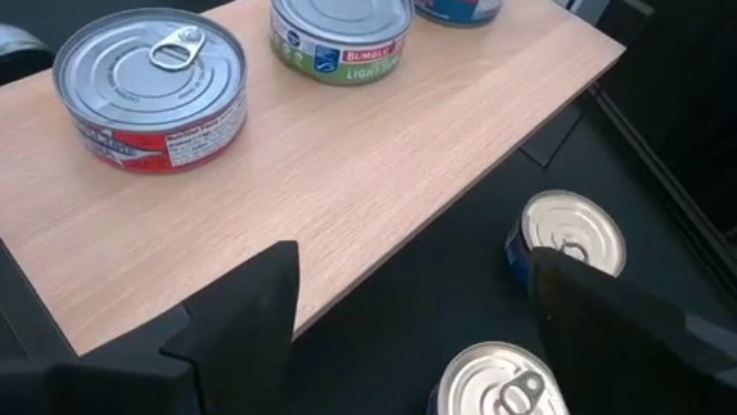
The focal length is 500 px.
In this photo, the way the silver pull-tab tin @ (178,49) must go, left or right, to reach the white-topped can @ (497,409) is right.
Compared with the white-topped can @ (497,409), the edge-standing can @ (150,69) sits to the left in the photo.
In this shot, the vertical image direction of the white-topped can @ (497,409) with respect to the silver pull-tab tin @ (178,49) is down.
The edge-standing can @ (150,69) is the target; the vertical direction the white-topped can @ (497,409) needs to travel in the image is up.
